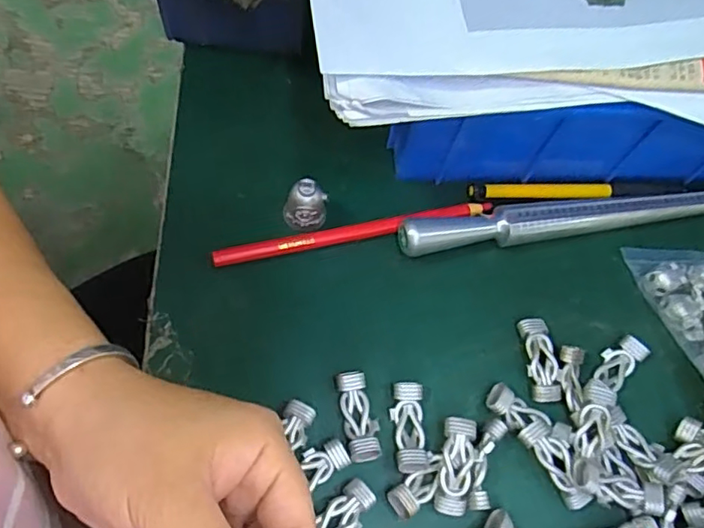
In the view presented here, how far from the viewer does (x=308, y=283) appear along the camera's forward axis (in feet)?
1.057

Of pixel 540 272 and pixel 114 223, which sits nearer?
pixel 540 272

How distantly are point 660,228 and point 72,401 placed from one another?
344 mm

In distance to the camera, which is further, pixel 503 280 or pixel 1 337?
pixel 503 280

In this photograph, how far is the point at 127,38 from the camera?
55.87 inches

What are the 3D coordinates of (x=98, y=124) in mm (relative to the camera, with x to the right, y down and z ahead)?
(-568, -312, 1270)

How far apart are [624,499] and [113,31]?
5.056 feet

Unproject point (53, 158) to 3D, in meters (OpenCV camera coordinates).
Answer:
(-0.635, -0.224, 1.202)

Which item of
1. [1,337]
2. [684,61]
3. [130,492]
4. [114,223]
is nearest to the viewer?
[130,492]

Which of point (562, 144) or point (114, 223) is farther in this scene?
point (114, 223)

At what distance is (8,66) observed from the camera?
4.371ft

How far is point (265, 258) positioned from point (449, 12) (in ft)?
0.528

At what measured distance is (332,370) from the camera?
0.990 ft

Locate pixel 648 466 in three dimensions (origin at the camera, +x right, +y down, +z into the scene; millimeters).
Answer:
(150, 103, 290)

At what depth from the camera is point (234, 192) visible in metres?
0.343

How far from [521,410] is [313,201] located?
0.160 meters

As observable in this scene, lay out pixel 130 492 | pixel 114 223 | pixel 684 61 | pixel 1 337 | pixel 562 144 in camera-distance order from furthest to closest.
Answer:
pixel 114 223 > pixel 562 144 > pixel 684 61 > pixel 1 337 > pixel 130 492

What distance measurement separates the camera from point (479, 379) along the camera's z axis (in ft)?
1.023

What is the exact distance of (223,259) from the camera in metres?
0.319

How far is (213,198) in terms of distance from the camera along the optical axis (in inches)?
13.42

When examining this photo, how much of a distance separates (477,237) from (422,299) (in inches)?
1.96

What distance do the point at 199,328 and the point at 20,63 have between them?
1342 millimetres

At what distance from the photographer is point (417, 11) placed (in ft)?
0.932
